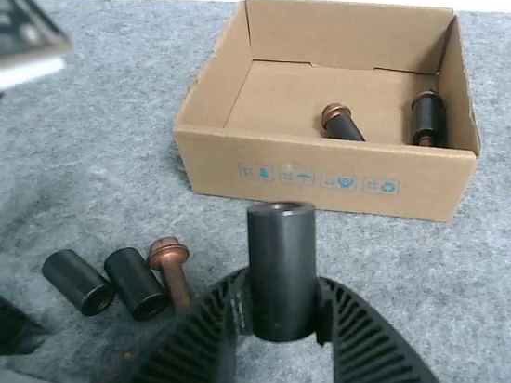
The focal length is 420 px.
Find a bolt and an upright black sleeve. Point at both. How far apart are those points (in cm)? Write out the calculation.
Bolt: at (169, 263), depth: about 20.5 cm
Upright black sleeve: at (281, 263), depth: about 11.6 cm
Difference in the image plane: about 6.2 cm
Depth difference = 20.5 - 11.6 = 8.9 cm
Straight-line distance = sqrt(difference in the image plane^2 + depth difference^2) = sqrt(6.2^2 + 8.9^2) = 10.8 cm
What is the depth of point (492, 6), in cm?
39.5
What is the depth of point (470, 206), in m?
0.242
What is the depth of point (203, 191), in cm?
24.6
